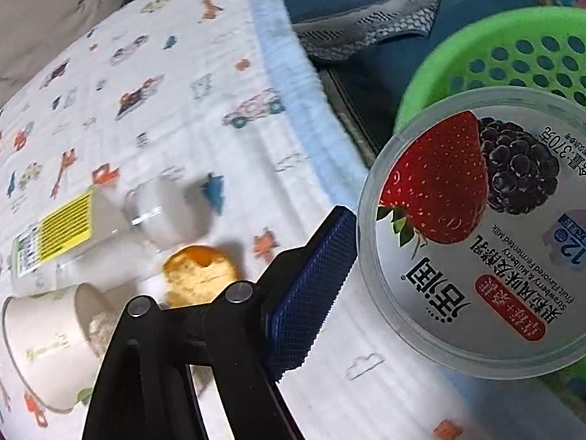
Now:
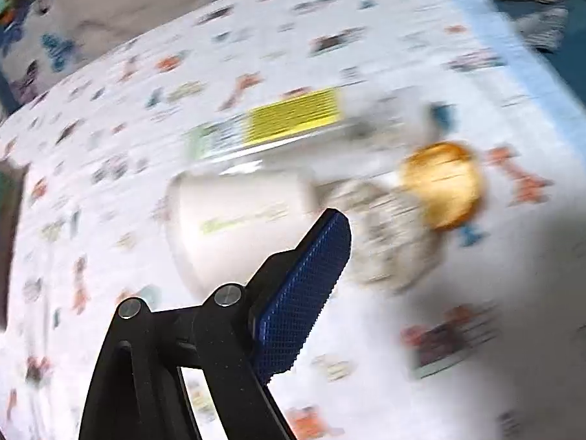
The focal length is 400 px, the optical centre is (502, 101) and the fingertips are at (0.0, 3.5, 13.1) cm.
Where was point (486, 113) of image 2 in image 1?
[256, 184]
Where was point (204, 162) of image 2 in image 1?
[22, 282]
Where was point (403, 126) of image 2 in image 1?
[147, 227]
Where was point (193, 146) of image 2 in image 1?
[15, 262]
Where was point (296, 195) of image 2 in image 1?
[73, 322]
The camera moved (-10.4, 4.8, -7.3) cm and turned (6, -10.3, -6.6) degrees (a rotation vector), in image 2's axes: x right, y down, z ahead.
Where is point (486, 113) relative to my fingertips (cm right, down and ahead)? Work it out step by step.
Same point in image 1: (256, 184)
Lens distortion: too large to triangulate
Depth ≈ 29.4 cm
Right of the camera = (x − centre x) × depth ÷ focal length = (486 − 502) × 29.4 ÷ 400 = -1.2 cm
Down from the camera = (y − centre y) × depth ÷ focal length = (113 − 101) × 29.4 ÷ 400 = 0.9 cm
Offset = (right, down, depth) − fingertips = (-1.2, 0.9, 29.4) − (0.0, 3.5, 13.1) = (-1.2, -2.6, 16.3) cm
Would closing now pinch that exact spot? no
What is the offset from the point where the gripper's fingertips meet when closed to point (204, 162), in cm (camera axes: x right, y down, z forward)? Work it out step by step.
Same point in image 1: (22, 282)
Lens distortion: too large to triangulate
Depth ≈ 18.7 cm
Right of the camera ≈ -17.7 cm
Down from the camera ≈ 3.6 cm
Offset = (right, down, depth) − fingertips = (-17.7, 3.6, 18.7) − (0.0, 3.5, 13.1) = (-17.7, 0.1, 5.6) cm
Would closing now pinch that exact spot? no
